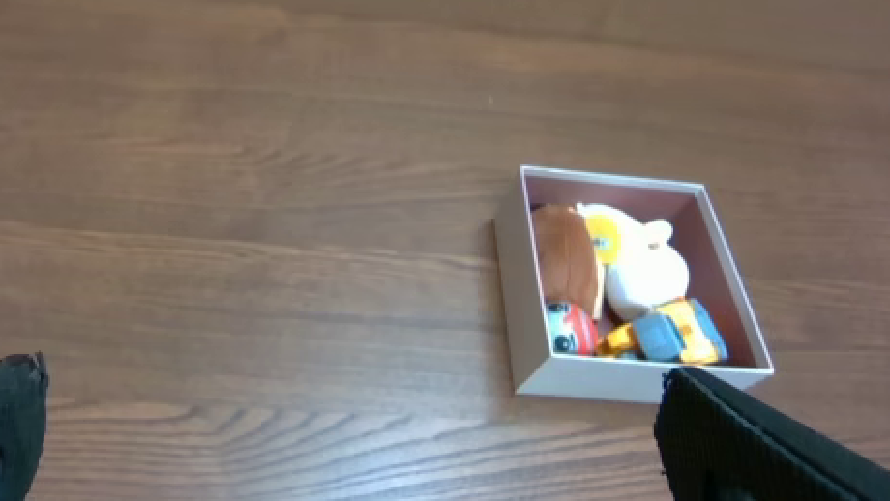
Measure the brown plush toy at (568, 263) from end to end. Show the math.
True size ~ 9.3 cm
Edges: (560, 205), (575, 305)
Size in the image = sqrt((575 - 560)**2 + (305 - 205)**2) = 101 px
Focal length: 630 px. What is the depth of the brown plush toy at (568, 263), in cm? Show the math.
Distance from the camera = focal length * true size / size in the image = 630 * 9.3 / 101 = 58.0 cm
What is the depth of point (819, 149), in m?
0.809
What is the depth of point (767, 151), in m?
0.797
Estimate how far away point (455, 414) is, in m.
0.548
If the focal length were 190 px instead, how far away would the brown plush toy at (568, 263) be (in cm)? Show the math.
Distance from the camera = focal length * true size / size in the image = 190 * 9.3 / 101 = 17.5 cm
